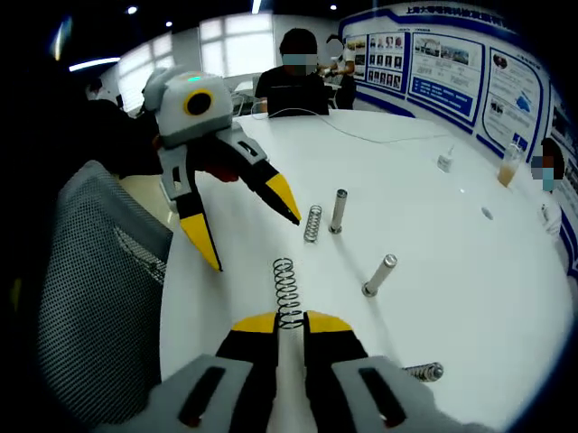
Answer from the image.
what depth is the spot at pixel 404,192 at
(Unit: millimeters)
290 millimetres
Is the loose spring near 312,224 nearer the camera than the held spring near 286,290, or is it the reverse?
the held spring
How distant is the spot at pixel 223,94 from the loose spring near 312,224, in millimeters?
177 millimetres
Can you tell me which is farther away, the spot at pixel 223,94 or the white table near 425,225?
the white table near 425,225
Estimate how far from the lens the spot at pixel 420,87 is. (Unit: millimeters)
1620 millimetres
